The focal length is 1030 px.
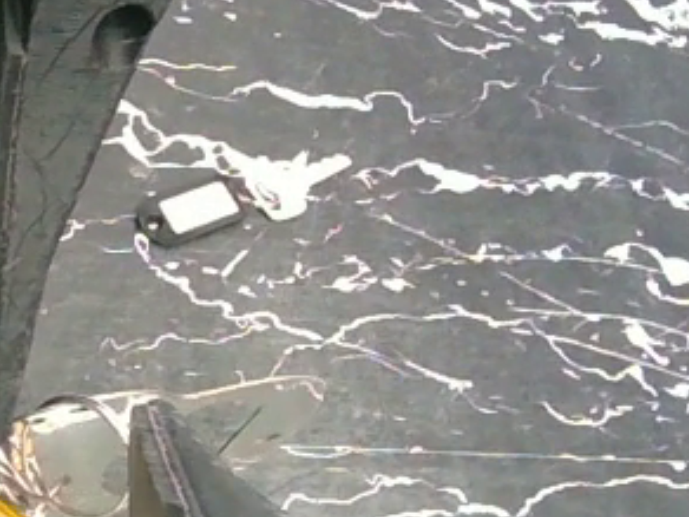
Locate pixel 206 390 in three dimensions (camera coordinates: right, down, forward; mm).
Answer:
(-48, 46, 356)

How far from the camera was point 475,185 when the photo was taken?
1.539 ft

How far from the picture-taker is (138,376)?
1.137 feet

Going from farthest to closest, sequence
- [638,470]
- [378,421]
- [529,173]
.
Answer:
[529,173]
[638,470]
[378,421]

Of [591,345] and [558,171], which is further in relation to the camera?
[558,171]

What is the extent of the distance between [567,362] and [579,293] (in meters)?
0.04

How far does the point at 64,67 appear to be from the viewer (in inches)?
4.97

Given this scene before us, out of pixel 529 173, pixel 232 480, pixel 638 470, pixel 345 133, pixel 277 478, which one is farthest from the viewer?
pixel 529 173

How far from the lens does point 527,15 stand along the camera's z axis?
1.808 feet

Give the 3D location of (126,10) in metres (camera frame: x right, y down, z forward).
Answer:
(-0.027, -0.031, 0.125)

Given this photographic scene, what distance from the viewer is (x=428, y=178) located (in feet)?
1.51

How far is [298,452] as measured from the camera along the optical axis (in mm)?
359

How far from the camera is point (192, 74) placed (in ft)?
1.42

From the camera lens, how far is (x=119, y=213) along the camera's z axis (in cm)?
37.9

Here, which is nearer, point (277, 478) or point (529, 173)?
point (277, 478)

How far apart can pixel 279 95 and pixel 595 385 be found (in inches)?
6.81

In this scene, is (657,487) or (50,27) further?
(657,487)

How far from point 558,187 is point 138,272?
0.680 feet

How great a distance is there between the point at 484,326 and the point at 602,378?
0.169ft

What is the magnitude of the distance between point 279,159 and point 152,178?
0.06 meters

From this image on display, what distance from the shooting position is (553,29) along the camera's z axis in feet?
1.81

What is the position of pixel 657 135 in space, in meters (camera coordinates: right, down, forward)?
(0.143, -0.058, 0.540)

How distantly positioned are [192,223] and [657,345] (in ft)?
0.66
